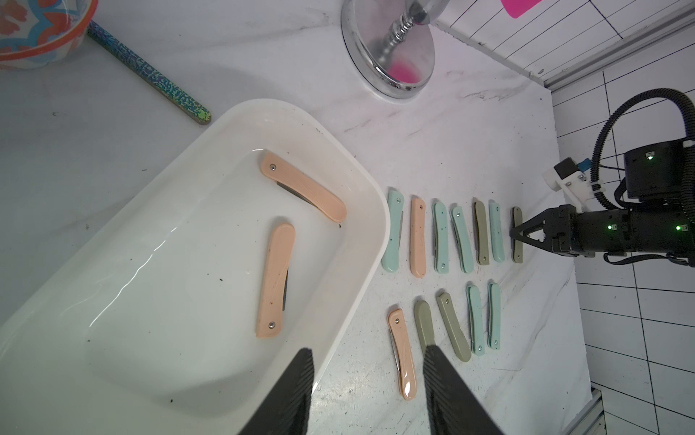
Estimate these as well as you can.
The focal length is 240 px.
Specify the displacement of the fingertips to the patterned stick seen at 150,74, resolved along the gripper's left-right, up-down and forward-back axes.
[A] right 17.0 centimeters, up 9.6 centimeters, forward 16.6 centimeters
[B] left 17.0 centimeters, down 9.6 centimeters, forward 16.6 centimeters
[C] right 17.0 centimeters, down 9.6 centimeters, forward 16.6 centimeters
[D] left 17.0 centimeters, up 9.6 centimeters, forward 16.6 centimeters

[D] left 17.0 centimeters, up 9.6 centimeters, forward 16.6 centimeters

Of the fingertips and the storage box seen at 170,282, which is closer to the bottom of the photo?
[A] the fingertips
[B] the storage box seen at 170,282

[A] the fingertips

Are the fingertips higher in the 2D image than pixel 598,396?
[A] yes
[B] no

[A] yes

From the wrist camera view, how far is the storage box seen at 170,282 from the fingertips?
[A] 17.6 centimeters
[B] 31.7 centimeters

[A] 17.6 centimeters

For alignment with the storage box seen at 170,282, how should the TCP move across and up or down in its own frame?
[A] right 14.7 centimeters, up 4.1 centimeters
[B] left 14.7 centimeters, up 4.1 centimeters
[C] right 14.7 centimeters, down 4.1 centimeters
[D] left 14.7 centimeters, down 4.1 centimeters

[D] left 14.7 centimeters, down 4.1 centimeters

